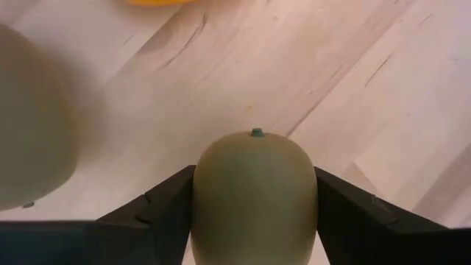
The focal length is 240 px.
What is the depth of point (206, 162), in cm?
8.9
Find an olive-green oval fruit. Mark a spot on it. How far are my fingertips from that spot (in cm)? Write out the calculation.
Where the fingertips would meet: at (256, 174), depth ≈ 10.9 cm
Olive-green oval fruit: at (254, 224), depth ≈ 7.8 cm
Forward = object depth - fingertip depth = 7.8 - 10.9 = -3.1 cm
Right of the fingertips ≈ -0.4 cm
Down from the fingertips ≈ 1.1 cm
Distance = √(forward² + right² + down²) = √((-3.1)² + (-0.4)² + 1.1²) = 3.3 cm
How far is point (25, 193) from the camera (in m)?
0.085
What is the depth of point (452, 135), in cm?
17.2
